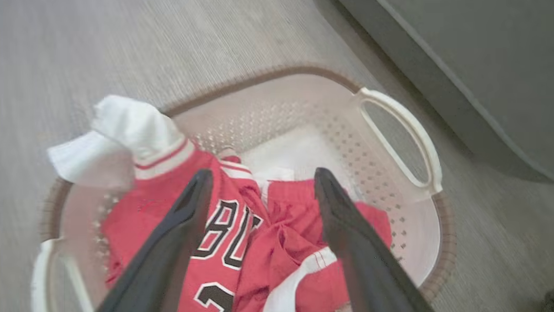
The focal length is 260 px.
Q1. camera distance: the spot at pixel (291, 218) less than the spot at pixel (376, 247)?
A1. No.

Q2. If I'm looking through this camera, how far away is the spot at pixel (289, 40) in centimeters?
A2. About 46.0 centimeters.

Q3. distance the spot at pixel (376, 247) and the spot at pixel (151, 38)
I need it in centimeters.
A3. About 47.1 centimeters.

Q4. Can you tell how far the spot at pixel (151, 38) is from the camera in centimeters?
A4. About 41.3 centimeters.

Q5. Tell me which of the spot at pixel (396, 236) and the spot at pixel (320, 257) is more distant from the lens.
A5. The spot at pixel (396, 236).

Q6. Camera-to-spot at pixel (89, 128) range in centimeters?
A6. About 34.7 centimeters.

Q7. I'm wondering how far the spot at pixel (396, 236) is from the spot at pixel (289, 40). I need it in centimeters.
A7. About 36.4 centimeters.

